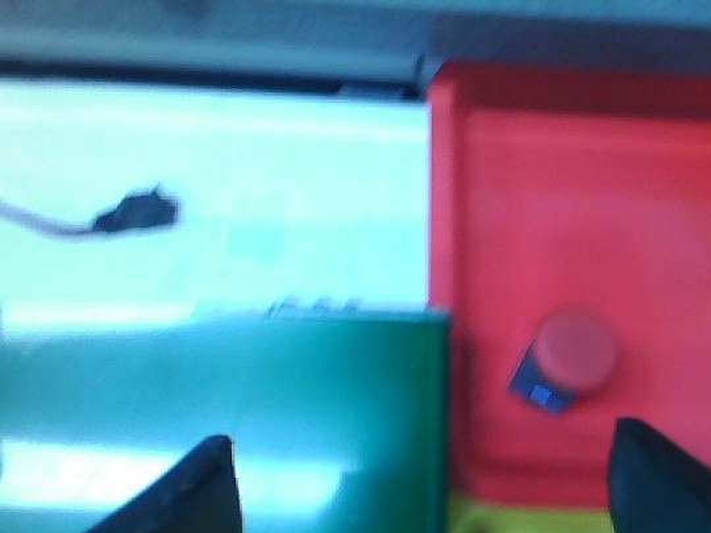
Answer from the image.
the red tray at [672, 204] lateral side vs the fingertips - right
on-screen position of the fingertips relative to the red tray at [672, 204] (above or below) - below
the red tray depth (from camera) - 0.388 m
